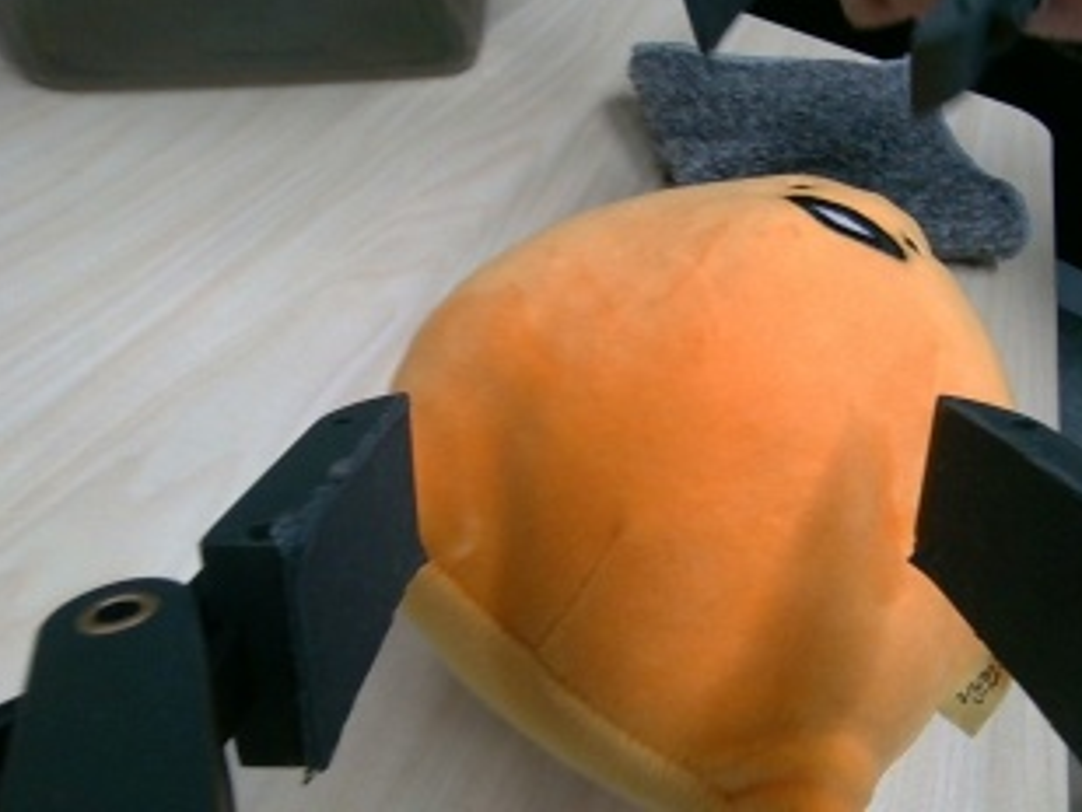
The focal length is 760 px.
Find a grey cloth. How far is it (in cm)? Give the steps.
Position in the image: (747, 117)
Edge pixels: (633, 77), (1007, 183)
Size in the image = sqrt((1007 - 633)^2 + (183 - 77)^2) = 389 px
True size ≈ 17.7 cm
Depth = focal length * true size / size in the image = 760 * 17.7 / 389 = 34.6 cm
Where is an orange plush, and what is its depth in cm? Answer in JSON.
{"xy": [677, 376], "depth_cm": 11.9}
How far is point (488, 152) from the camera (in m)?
0.33
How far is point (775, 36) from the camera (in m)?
0.45
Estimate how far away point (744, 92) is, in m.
0.36
